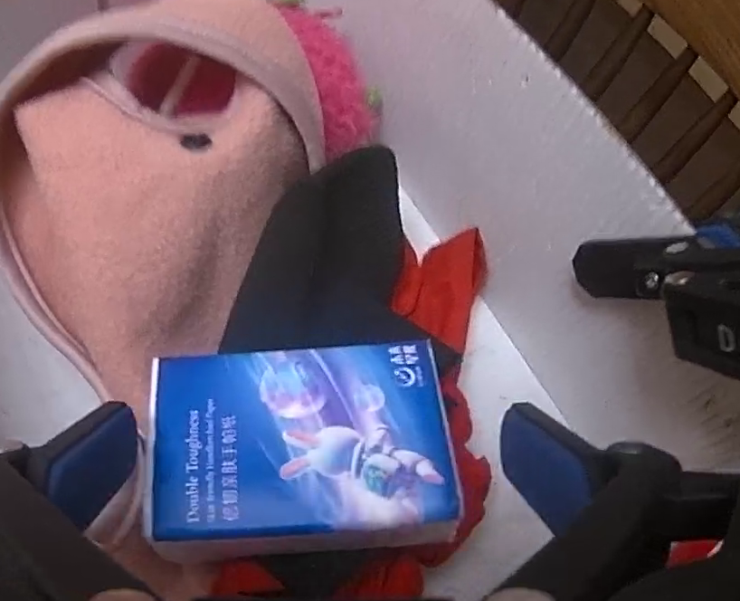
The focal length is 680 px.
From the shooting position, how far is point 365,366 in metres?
0.176

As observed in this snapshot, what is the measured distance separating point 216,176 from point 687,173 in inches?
57.40

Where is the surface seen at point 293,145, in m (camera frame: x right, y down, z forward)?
(-0.023, -0.047, 0.201)

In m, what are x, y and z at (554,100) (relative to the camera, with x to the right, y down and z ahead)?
(0.061, -0.065, 0.210)

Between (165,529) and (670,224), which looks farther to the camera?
(670,224)

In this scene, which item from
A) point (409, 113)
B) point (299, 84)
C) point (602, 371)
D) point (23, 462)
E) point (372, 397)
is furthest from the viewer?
point (409, 113)

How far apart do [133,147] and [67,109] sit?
2.6 centimetres

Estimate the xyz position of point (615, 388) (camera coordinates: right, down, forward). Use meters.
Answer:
(0.091, 0.033, 0.237)

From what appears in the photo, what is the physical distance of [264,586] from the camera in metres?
0.165

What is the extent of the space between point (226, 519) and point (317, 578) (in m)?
0.031

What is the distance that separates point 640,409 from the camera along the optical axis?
0.756 ft

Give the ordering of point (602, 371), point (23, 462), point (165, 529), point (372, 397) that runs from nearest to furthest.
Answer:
point (23, 462) < point (165, 529) < point (372, 397) < point (602, 371)

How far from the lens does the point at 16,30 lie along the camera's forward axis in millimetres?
224

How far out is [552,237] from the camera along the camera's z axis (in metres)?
0.236

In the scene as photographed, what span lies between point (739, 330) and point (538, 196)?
116mm

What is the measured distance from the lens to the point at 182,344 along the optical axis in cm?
19.2

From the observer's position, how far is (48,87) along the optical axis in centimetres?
18.1

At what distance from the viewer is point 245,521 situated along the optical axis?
0.150m

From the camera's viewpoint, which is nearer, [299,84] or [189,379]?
[189,379]

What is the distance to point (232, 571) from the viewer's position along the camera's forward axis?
16.6 cm

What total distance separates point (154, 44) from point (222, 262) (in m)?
0.069

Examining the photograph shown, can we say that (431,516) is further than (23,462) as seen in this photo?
Yes
